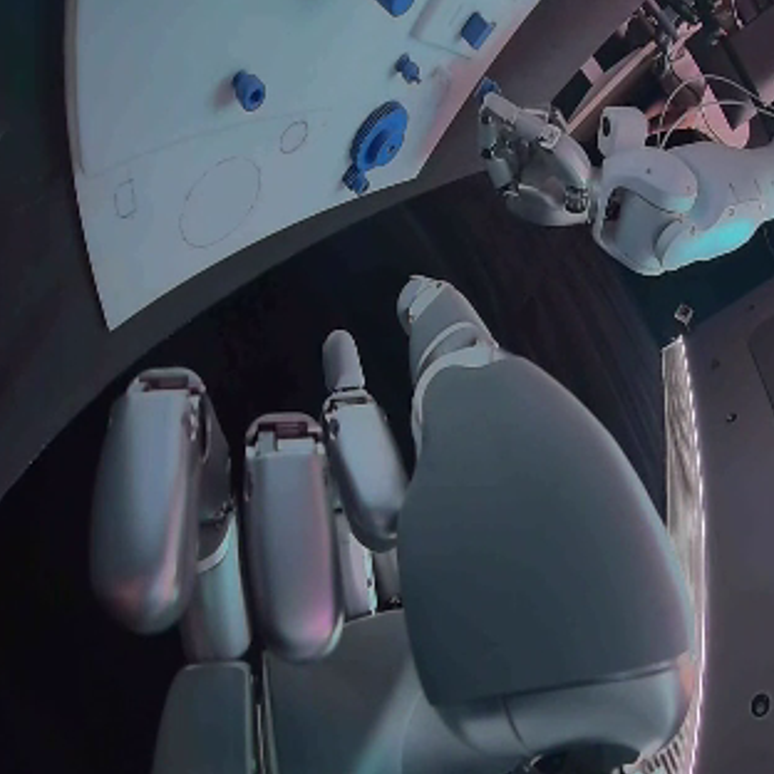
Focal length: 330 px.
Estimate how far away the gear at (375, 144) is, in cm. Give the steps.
True size: about 7.7 cm
Endpoints: (348, 185), (402, 105)
Size in the image = sqrt((402 - 348)^2 + (185 - 105)^2) = 97 px
Depth = focal length * true size / size in the image = 330 * 7.7 / 97 = 26.2 cm
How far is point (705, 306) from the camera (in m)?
2.256
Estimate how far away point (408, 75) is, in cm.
20.8
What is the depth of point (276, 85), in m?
0.139
